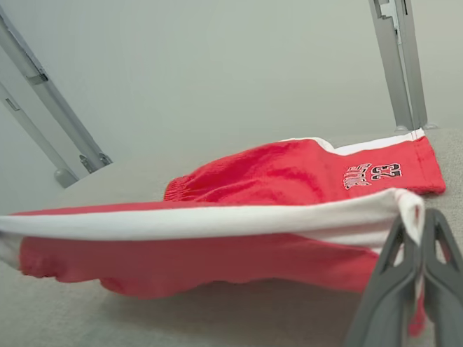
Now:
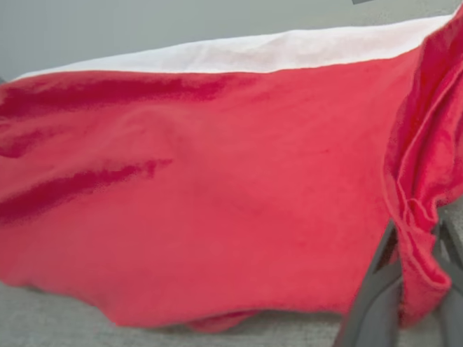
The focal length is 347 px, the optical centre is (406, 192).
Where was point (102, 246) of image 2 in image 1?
hidden
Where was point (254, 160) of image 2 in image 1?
hidden
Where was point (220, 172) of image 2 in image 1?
hidden
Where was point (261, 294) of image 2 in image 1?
hidden
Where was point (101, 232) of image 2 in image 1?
hidden
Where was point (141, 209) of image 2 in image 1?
hidden
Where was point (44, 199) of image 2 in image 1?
hidden
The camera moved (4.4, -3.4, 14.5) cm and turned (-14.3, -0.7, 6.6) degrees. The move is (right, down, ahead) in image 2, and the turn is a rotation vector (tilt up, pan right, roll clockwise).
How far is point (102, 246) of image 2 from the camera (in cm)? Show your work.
Same point in image 1: hidden, so can't triangulate
Estimated depth ≈ 14.0 cm
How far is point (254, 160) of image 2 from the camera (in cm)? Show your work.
Same point in image 1: hidden, so can't triangulate
Estimated depth ≈ 14.9 cm
